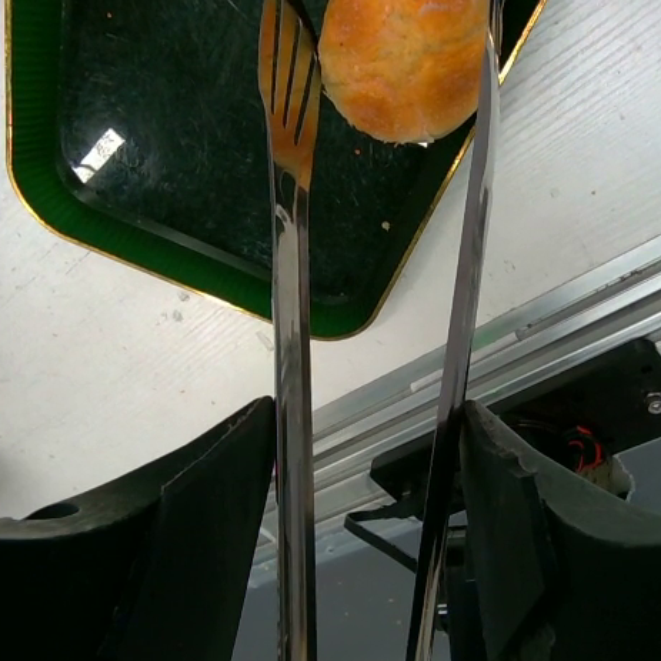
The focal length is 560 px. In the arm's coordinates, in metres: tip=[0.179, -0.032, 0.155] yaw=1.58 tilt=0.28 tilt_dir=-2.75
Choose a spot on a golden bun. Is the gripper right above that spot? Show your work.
Golden bun: at (400, 60)
Going straight down, the gripper lands at: (409, 213)
Gap right in the picture ≈ -0.002 m
Gap up in the picture ≈ 0.069 m
Picture right, in the arm's axes = (cos(yaw), sin(yaw)) = (cos(1.58), sin(1.58)) = (-0.009, 1.000)
Picture up, in the arm's axes = (-sin(yaw), cos(yaw)) = (-1.000, -0.009)
Move = gap right · picture right + gap up · picture up = -0.002 · (-0.009, 1.000) + 0.069 · (-1.000, -0.009) = (-0.069, -0.003) m
New position = tip + move = (0.179, -0.032) + (-0.069, -0.003) = (0.110, -0.035) m
Length of the move = √((-0.069)² + (-0.003)²) = 0.069 m
Lined up (within 0.02 m)? 0.069 ≥ 0.02, so no
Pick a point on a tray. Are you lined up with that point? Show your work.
Tray: at (137, 129)
Going straight down, the gripper lands at: (409, 213)
Gap right in the picture ≈ -0.127 m
Gap up in the picture ≈ 0.033 m
Picture right, in the arm's axes = (cos(yaw), sin(yaw)) = (cos(1.58), sin(1.58)) = (-0.009, 1.000)
Picture up, in the arm's axes = (-sin(yaw), cos(yaw)) = (-1.000, -0.009)
Move = gap right · picture right + gap up · picture up = -0.127 · (-0.009, 1.000) + 0.033 · (-1.000, -0.009) = (-0.032, -0.127) m
New position = tip + move = (0.179, -0.032) + (-0.032, -0.127) = (0.147, -0.159) m
Length of the move = √((-0.032)² + (-0.127)²) = 0.131 m
Lined up (within 0.02 m)? 0.131 ≥ 0.02, so no
